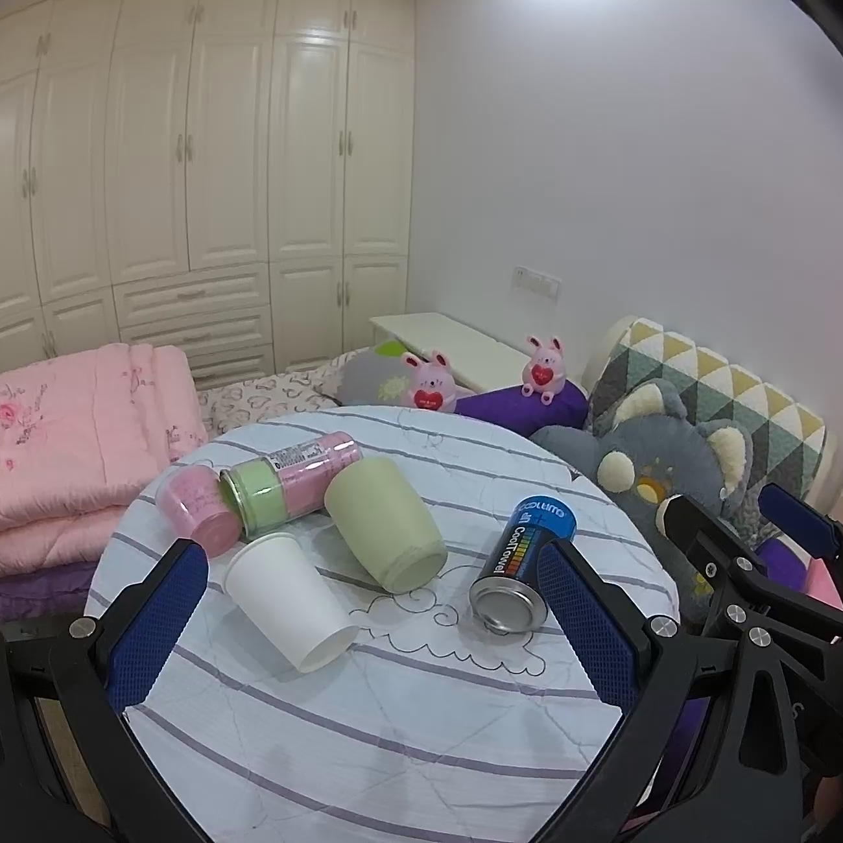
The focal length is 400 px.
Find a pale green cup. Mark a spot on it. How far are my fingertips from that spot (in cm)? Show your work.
Where the fingertips would meet: pixel (369, 531), depth ≈ 13.1 cm
Pale green cup: pixel (385, 522), depth ≈ 30.7 cm
Forward = object depth - fingertip depth = 30.7 - 13.1 = 17.6 cm
Right of the fingertips ≈ 1.2 cm
Down from the fingertips ≈ 4.0 cm
Total distance = sqrt(forward^2 + right^2 + down^2) = sqrt(17.6^2 + 1.2^2 + 4.0^2) = 18.1 cm
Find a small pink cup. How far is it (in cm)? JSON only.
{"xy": [196, 506], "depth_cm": 31.7}
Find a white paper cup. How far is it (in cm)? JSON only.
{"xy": [287, 600], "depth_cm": 24.2}
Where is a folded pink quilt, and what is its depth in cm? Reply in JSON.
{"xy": [35, 447], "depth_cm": 70.0}
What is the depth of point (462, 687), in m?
0.234
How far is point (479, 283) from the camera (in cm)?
164.3
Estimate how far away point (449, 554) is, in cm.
34.8
